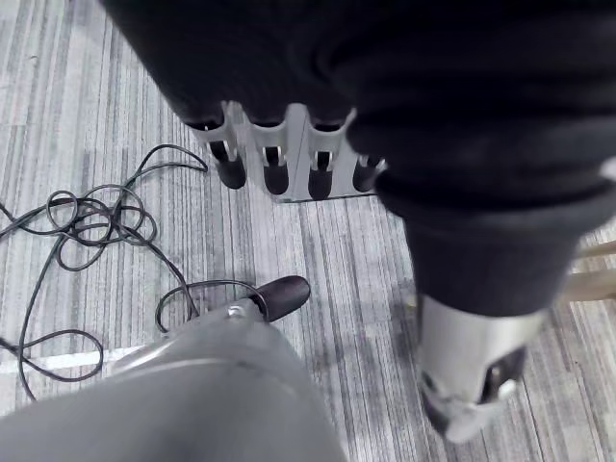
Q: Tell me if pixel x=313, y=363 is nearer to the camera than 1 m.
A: Yes
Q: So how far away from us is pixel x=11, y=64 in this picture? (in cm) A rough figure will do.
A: 63
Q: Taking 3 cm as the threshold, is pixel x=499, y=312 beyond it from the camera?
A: Yes
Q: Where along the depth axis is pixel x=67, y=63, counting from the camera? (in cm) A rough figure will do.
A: 65
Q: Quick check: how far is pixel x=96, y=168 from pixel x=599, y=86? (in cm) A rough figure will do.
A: 74
